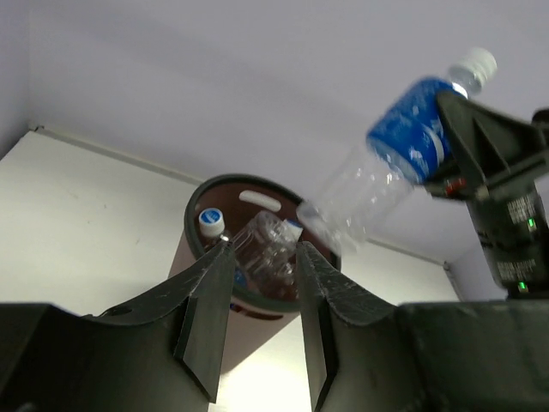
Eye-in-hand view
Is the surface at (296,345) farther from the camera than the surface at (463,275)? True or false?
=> False.
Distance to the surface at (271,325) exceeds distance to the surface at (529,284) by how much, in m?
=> 0.066 meters.
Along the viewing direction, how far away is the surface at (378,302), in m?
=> 0.080 meters.
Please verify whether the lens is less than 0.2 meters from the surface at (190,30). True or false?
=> False.
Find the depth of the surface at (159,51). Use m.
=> 0.601 meters.
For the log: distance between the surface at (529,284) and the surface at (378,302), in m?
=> 0.303 meters.
